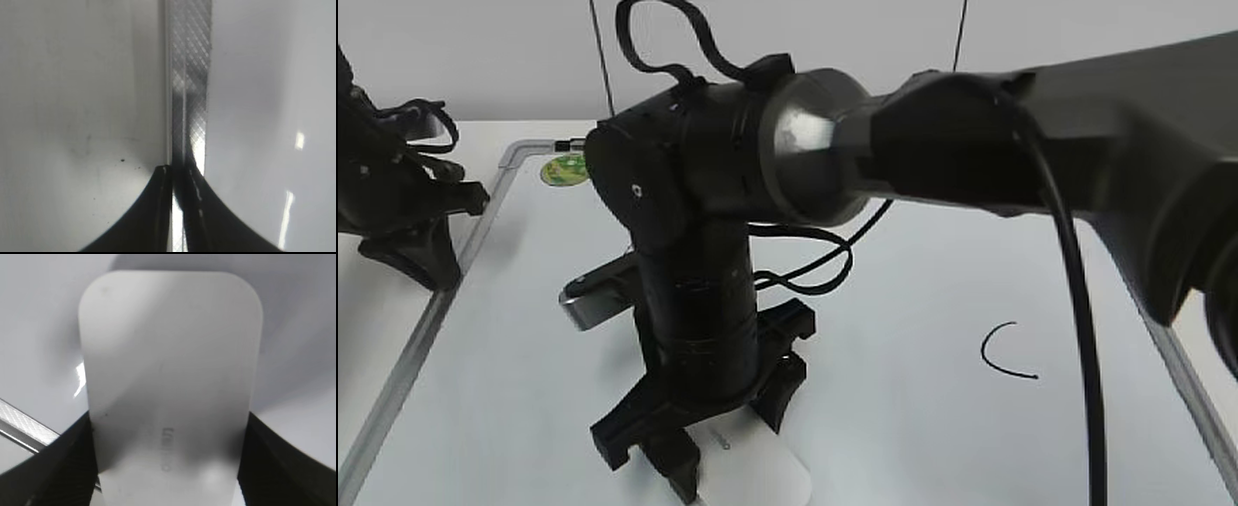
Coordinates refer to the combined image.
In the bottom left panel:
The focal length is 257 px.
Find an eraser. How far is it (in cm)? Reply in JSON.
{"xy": [168, 374], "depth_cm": 9.9}
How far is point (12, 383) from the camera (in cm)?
15.2
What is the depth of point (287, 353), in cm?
12.7
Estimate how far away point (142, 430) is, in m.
0.108
